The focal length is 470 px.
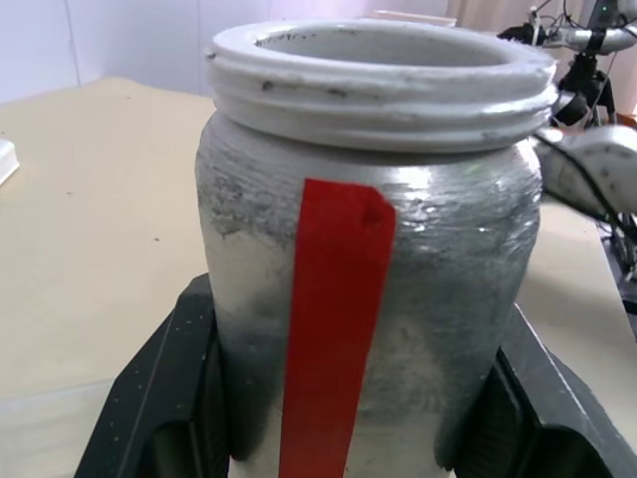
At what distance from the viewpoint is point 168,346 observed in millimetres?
66

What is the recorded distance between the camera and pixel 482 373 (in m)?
0.064

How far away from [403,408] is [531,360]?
20 millimetres

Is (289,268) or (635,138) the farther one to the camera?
(635,138)

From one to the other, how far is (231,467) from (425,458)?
33mm

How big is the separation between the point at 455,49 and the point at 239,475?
76mm

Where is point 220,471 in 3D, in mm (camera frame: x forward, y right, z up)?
(70, -15, -36)

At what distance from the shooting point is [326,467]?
0.065 meters

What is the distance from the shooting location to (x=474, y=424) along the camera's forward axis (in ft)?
0.228

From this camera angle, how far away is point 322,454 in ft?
0.209

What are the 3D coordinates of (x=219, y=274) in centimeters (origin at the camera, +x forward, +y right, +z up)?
(6.2, -1.3, -0.5)

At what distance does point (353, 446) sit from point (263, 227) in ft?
0.107

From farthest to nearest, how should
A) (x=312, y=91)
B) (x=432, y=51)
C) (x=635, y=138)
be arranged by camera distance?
(x=635, y=138) > (x=432, y=51) > (x=312, y=91)

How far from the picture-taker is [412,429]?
63 millimetres

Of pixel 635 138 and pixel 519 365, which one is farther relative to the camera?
pixel 635 138

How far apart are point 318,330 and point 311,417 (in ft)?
0.044

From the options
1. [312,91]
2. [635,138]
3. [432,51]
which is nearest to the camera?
[312,91]

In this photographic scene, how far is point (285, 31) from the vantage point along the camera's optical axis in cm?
7.1

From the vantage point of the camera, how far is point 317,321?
0.056 meters

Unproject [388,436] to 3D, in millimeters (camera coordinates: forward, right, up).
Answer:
(63, 9, -27)

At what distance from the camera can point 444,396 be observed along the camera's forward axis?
0.062 m
